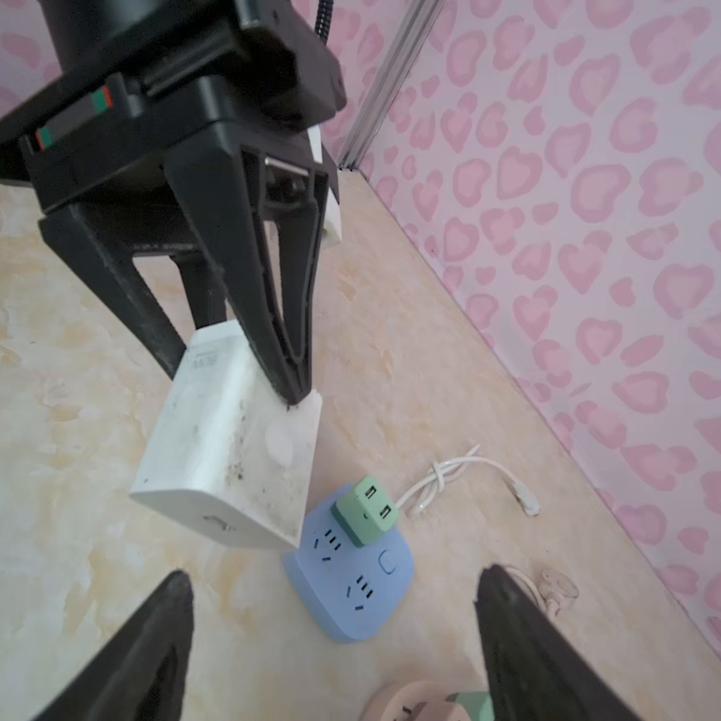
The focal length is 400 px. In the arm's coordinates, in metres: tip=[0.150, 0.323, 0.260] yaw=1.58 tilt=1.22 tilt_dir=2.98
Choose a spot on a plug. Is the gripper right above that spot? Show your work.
Plug: at (363, 509)
Where the gripper would land: (166, 686)
Offset right in the picture ≈ 0.113 m
Offset up in the picture ≈ 0.102 m
Picture right, in the arm's axes = (cos(yaw), sin(yaw)) = (cos(1.58), sin(1.58)) = (-0.009, 1.000)
Picture up, in the arm's axes = (-sin(yaw), cos(yaw)) = (-1.000, -0.009)
Move = offset right × picture right + offset up × picture up = 0.113 × (-0.009, 1.000) + 0.102 × (-1.000, -0.009) = (-0.103, 0.112) m
New position = tip + move = (0.150, 0.323) + (-0.103, 0.112) = (0.047, 0.435) m
Distance to move = √((-0.103)² + 0.112²) = 0.152 m
Lined up (within 0.02 m)? 0.152 ≥ 0.02, so no
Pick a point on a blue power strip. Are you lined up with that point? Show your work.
Blue power strip: at (351, 581)
Where the gripper would land: (166, 686)
Offset right in the picture ≈ 0.123 m
Offset up in the picture ≈ 0.064 m
Picture right, in the arm's axes = (cos(yaw), sin(yaw)) = (cos(1.58), sin(1.58)) = (-0.009, 1.000)
Picture up, in the arm's axes = (-sin(yaw), cos(yaw)) = (-1.000, -0.009)
Move = offset right × picture right + offset up × picture up = 0.123 × (-0.009, 1.000) + 0.064 × (-1.000, -0.009) = (-0.065, 0.122) m
New position = tip + move = (0.150, 0.323) + (-0.065, 0.122) = (0.085, 0.445) m
Distance to move = √((-0.065)² + 0.122²) = 0.138 m
Lined up (within 0.02 m)? 0.138 ≥ 0.02, so no
